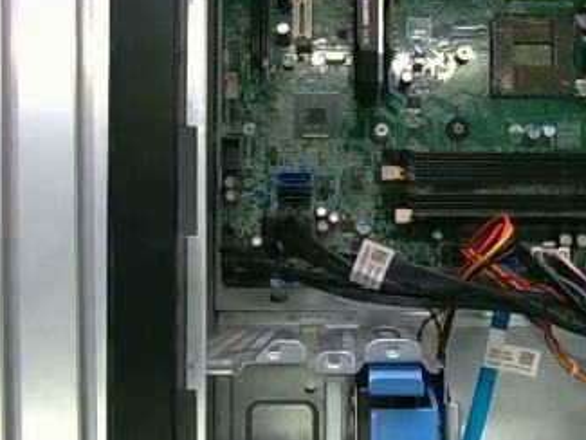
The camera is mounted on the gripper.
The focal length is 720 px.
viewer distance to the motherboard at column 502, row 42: 35.7 centimetres
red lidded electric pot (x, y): Not found
